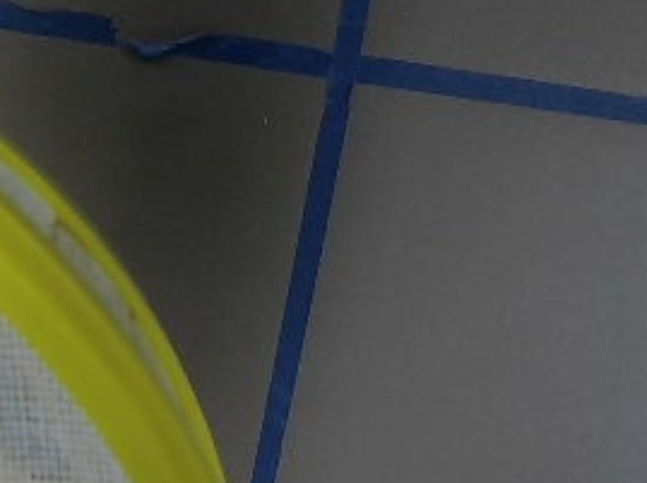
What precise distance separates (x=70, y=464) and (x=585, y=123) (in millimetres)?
322

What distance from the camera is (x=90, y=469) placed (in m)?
0.165

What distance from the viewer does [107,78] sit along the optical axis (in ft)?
1.330

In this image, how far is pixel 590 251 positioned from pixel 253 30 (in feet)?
0.523

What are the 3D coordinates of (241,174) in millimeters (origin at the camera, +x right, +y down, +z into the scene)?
(-31, -25, 423)

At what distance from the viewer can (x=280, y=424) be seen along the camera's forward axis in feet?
1.475

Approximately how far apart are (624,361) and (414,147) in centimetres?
12.8

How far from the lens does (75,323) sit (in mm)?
115

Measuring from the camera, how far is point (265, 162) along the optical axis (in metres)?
0.424

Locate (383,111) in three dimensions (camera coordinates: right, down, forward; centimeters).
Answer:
(2.2, -4.8, 43.0)

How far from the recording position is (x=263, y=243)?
0.431 meters

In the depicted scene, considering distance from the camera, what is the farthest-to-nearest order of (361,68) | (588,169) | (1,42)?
(588,169) → (361,68) → (1,42)

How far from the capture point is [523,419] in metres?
0.471

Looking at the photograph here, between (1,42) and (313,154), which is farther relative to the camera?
(313,154)

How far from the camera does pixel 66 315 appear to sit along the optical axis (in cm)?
11.5

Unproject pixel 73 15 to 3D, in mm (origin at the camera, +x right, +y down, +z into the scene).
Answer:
(-88, -80, 398)

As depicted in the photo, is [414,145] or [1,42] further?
[414,145]

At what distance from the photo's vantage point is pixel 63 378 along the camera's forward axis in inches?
4.59

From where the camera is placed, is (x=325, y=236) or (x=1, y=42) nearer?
(x=1, y=42)

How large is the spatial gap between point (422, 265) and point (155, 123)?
118mm

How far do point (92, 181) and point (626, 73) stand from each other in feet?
0.668

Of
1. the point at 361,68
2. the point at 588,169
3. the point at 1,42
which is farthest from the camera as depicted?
the point at 588,169

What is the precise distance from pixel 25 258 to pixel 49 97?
0.301 m
